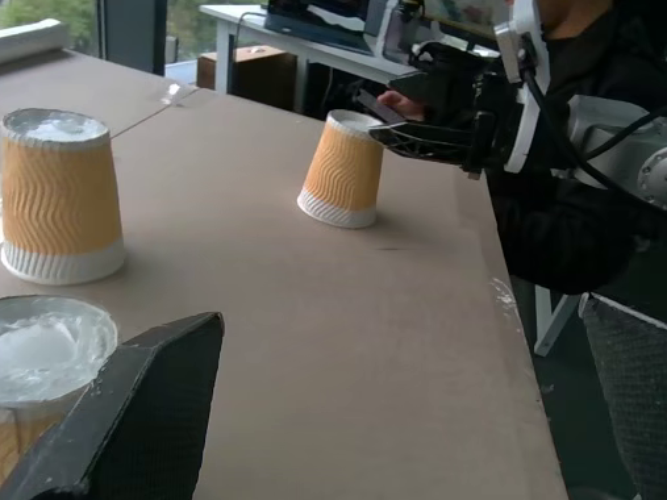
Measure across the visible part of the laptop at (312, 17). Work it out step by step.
Actual span ≈ 26.7 cm
Endpoints: (267, 17), (366, 17)
Apparent span = 366 − 267 = 99 px
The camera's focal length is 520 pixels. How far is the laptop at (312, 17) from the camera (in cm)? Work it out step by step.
Distance from the camera = focal length × actual span / apparent span = 520 × 26.7 / 99 = 140.2 cm
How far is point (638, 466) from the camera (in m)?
0.080
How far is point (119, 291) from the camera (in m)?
0.311
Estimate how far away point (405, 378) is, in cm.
31.5
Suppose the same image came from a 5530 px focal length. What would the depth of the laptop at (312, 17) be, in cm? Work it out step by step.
Distance from the camera = focal length × actual span / apparent span = 5530 × 26.7 / 99 = 1491.4 cm
